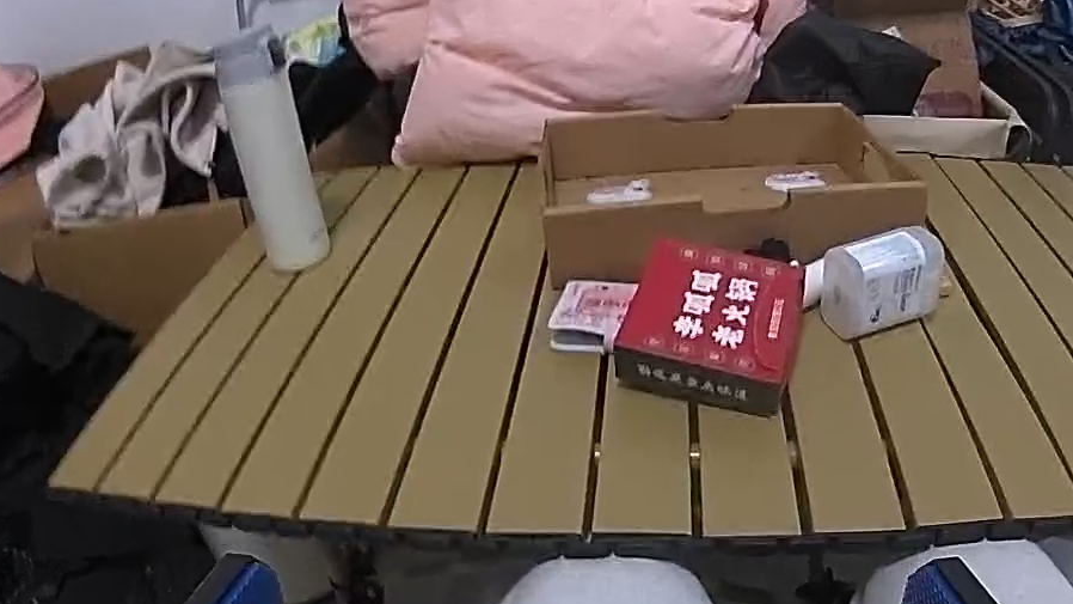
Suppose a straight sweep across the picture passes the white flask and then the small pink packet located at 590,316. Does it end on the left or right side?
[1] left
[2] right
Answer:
[2] right
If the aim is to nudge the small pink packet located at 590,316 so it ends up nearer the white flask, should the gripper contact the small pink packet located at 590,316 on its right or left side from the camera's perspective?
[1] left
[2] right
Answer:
[2] right
